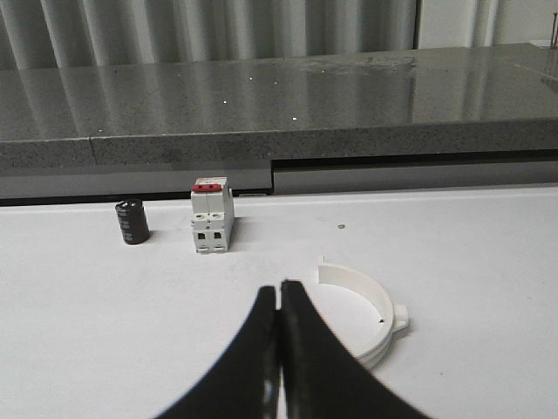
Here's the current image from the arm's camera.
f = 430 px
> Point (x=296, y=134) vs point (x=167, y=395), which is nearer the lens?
Point (x=167, y=395).
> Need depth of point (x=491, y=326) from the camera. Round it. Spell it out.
Thirty-six centimetres.
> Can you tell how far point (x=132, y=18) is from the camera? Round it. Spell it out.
One hundred five centimetres.
